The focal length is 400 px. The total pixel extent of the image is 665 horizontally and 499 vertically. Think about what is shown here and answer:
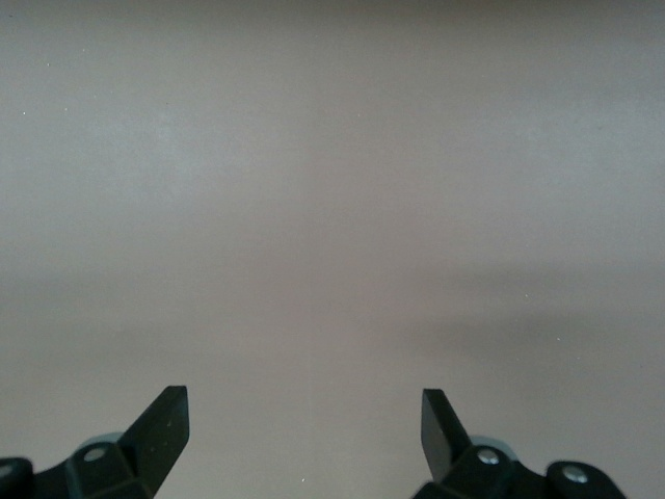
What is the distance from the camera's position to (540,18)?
507 millimetres

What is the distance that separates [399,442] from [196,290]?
36.6 cm

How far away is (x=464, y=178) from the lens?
0.54 m

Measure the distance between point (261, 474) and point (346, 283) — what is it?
12.54 inches

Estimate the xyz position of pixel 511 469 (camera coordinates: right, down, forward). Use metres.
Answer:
(0.044, 0.055, 0.100)

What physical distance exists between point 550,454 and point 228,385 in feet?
1.58

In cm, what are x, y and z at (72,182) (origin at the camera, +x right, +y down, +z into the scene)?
(-36.2, -9.4, 54.8)

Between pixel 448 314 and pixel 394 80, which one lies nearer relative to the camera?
pixel 394 80

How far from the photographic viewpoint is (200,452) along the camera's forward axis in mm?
595

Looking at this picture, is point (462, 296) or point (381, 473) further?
point (381, 473)

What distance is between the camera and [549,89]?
1.700 ft

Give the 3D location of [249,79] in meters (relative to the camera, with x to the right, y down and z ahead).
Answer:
(-0.112, -0.225, 0.525)

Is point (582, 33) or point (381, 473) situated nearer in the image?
point (582, 33)

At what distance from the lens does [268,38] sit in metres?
0.52

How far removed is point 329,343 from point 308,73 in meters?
0.37

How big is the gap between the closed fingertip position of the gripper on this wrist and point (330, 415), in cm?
45.5

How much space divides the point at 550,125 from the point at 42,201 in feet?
2.28

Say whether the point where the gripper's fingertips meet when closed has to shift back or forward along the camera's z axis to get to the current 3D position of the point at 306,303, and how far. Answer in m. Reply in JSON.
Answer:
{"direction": "forward", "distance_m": 0.398}

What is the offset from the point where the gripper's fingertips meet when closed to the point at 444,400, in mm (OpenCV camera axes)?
(47, -10, -30)

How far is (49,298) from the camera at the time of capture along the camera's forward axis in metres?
0.57

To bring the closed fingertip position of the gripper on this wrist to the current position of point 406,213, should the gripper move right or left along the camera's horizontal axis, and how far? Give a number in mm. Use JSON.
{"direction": "right", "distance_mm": 107}

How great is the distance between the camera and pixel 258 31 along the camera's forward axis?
1.695 feet

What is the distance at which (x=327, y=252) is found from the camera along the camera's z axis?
0.55 m

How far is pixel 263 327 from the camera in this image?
0.57m

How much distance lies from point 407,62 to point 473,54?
8.5 cm
